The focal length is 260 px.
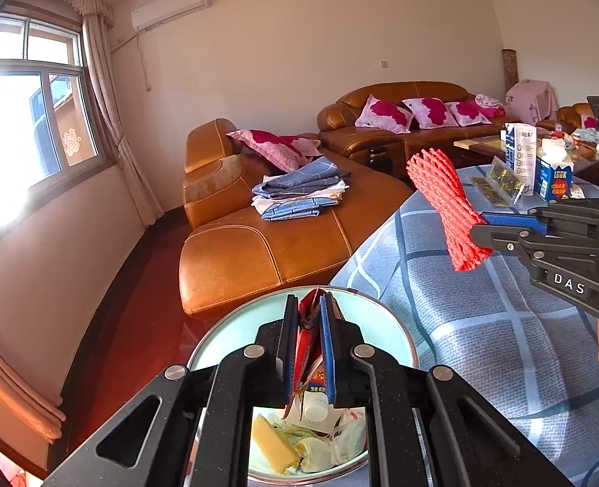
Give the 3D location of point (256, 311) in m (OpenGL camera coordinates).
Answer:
(-0.050, -0.079, -0.290)

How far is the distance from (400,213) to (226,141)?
1.226m

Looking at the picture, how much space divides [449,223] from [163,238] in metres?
2.444

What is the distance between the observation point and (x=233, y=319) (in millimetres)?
276

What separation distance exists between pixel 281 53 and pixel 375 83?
1072 millimetres

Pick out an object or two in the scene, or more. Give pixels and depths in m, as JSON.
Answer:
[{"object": "checked blue cloth", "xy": [473, 299], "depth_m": 0.195}]

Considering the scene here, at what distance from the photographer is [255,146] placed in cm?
137.2

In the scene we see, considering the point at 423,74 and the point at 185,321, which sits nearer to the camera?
the point at 185,321

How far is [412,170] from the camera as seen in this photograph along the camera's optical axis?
0.209m

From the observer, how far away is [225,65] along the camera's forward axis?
198.1 centimetres

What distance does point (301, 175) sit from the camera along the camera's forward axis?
1.084 meters

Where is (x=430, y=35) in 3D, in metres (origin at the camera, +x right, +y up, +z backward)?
(1.617, 2.606, -2.074)

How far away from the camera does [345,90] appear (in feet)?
7.646

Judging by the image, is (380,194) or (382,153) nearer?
(380,194)

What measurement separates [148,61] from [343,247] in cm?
263.7

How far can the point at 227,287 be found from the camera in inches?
31.93

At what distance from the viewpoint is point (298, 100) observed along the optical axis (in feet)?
7.572

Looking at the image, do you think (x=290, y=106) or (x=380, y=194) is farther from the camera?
(x=290, y=106)
